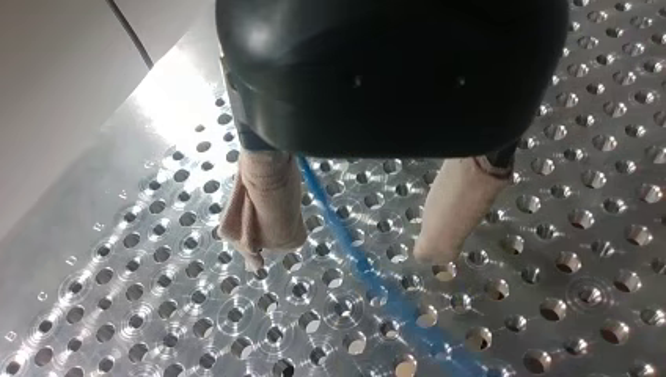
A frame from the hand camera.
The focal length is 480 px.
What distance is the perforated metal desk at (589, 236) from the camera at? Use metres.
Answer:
0.181
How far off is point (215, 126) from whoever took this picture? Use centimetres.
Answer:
25.6
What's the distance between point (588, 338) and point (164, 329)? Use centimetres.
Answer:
15.9
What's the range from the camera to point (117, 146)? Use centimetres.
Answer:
26.2
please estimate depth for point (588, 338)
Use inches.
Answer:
6.4
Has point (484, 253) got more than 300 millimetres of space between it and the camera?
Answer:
No
